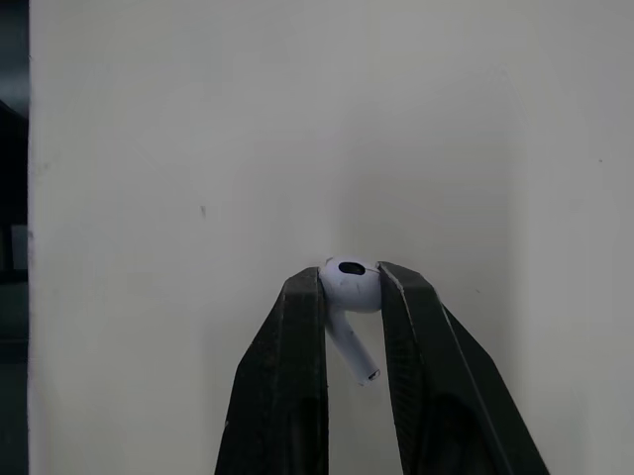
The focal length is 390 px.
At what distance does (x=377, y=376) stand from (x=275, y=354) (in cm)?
4.2

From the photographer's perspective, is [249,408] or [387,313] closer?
[249,408]

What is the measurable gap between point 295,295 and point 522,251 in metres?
0.070

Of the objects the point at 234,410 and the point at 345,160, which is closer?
the point at 234,410

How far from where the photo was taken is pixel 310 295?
0.078m

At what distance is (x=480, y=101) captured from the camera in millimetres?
108

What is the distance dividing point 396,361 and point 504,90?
0.082 metres

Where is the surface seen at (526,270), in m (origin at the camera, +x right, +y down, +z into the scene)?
(0.060, 0.008, 0.109)

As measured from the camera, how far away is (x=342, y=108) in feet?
0.358

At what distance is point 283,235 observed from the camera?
110mm

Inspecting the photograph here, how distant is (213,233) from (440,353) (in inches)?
2.87

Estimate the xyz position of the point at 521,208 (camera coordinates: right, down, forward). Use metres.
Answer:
(0.058, -0.009, 0.109)

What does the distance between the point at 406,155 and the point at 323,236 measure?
33mm

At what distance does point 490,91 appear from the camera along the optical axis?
108mm

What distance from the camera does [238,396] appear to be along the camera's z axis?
0.207 ft

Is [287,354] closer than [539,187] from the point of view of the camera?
Yes

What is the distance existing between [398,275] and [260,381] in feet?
0.128

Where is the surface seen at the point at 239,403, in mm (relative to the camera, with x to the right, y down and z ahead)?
(-13, 26, 62)

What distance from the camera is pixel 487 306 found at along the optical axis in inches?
4.29

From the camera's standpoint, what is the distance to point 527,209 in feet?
0.357

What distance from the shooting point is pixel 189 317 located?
112 millimetres
